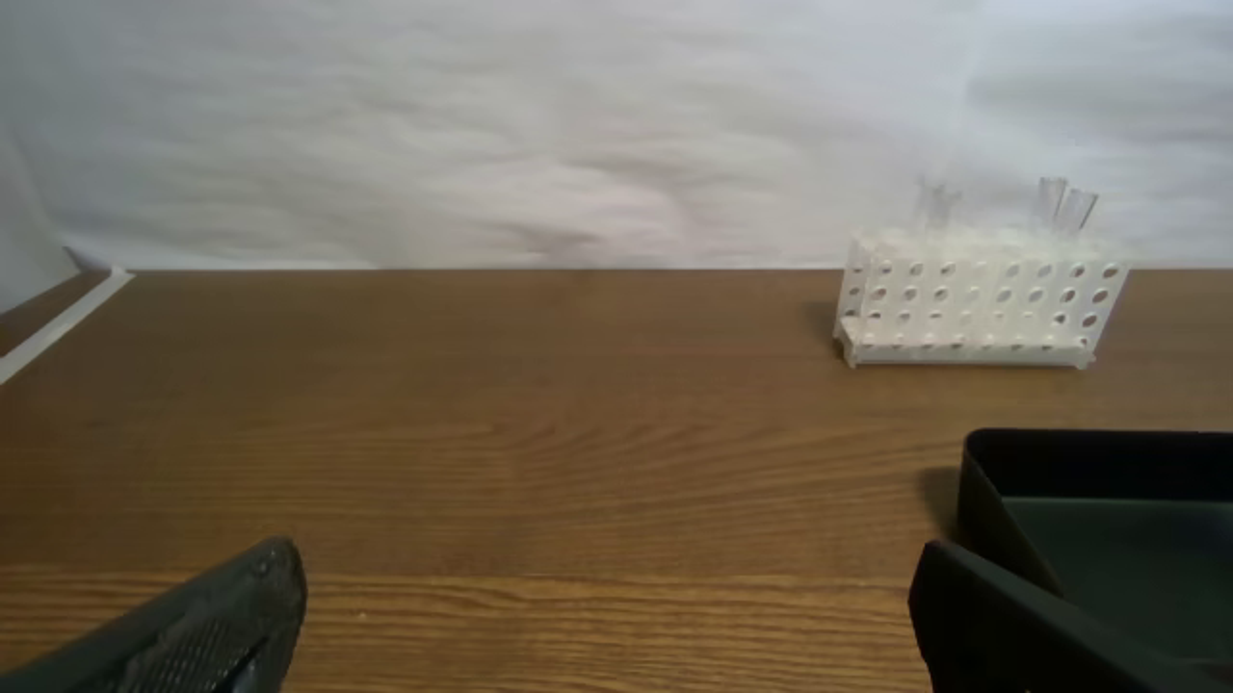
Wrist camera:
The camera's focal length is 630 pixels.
Compare the depth of the white perforated plastic rack at x=966, y=297 and the black tray at x=1093, y=507; which is closer to the camera? Use a full sentence.
Between the white perforated plastic rack at x=966, y=297 and the black tray at x=1093, y=507, the one that comes first in depth is the black tray.
Looking at the picture, what's the actual width of the white perforated plastic rack at x=966, y=297? Use a full sentence.
The estimated width of the white perforated plastic rack at x=966, y=297 is 9.7 centimetres.
